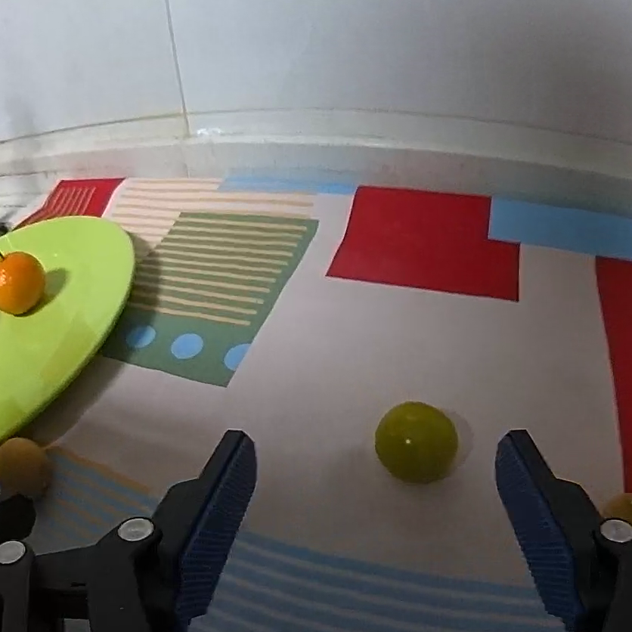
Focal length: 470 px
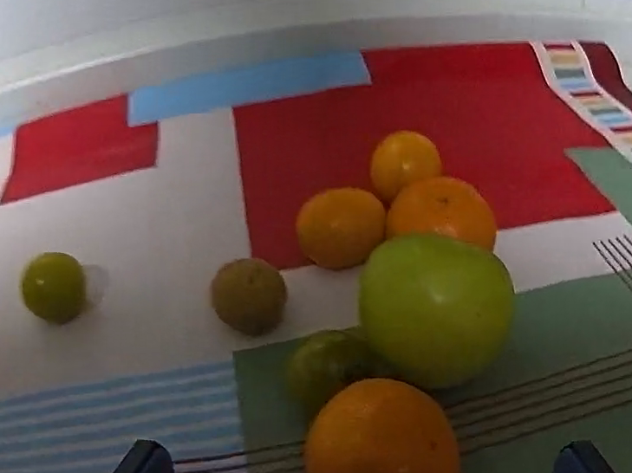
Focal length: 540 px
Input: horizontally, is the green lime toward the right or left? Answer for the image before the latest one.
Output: Right.
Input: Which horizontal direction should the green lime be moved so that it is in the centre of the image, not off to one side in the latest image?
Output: Right.
